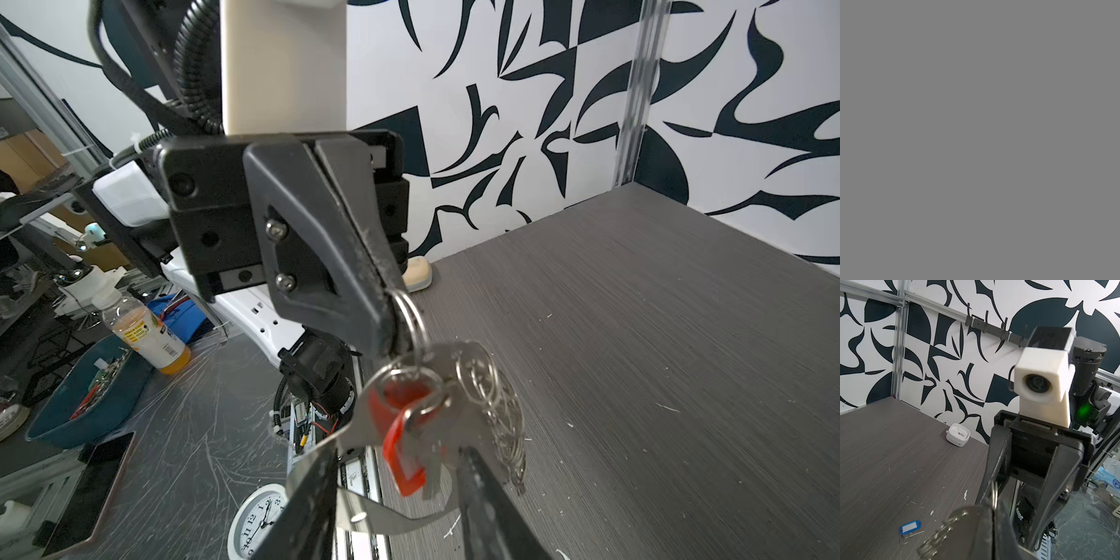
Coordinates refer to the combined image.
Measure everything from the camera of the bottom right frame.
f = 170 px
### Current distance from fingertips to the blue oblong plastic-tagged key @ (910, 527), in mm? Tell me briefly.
From the fingertips, the distance to the blue oblong plastic-tagged key @ (910, 527) comes to 418 mm.

